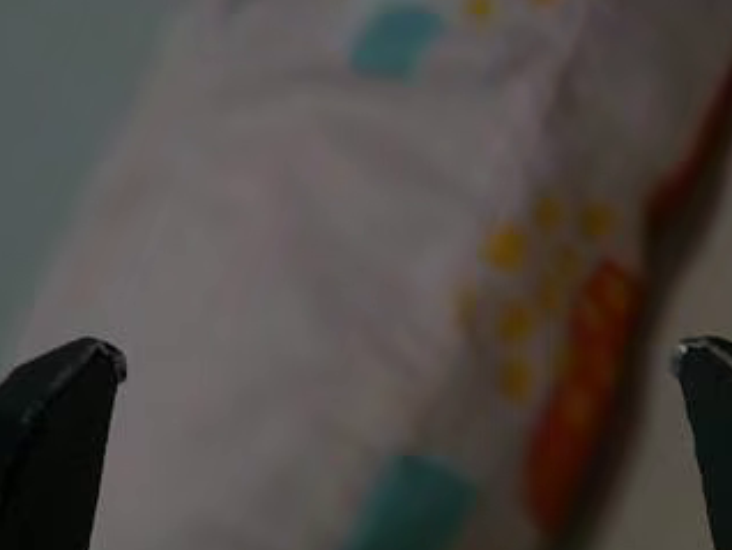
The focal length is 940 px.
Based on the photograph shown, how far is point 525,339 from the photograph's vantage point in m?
0.227

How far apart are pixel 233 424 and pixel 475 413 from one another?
0.182ft

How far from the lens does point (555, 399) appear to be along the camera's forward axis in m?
0.235

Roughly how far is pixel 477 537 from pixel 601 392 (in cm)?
5.6

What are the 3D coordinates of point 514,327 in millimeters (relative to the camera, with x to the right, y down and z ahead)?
(35, 13, 225)

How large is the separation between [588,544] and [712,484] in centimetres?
15.6

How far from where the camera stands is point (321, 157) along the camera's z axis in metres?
0.245

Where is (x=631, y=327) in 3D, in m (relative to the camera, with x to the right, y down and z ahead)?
(0.074, 0.015, 0.265)

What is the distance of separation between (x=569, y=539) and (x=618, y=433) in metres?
0.032

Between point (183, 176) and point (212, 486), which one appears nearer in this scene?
point (212, 486)

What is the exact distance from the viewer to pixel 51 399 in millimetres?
91

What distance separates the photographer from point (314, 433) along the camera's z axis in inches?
8.19

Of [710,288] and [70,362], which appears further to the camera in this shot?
[710,288]

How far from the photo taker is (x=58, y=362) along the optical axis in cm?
10.2

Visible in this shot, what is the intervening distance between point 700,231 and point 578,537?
9.5 cm

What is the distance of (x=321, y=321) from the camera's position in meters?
0.221

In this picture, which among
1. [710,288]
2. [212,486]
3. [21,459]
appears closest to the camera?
[21,459]

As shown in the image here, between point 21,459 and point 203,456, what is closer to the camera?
point 21,459

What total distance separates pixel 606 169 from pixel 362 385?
0.282 ft

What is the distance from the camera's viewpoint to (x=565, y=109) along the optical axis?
9.35 inches

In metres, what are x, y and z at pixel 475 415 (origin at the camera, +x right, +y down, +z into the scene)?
(0.025, 0.032, 0.218)

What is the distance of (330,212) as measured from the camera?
23.5cm

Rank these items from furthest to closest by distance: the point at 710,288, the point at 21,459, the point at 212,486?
1. the point at 710,288
2. the point at 212,486
3. the point at 21,459
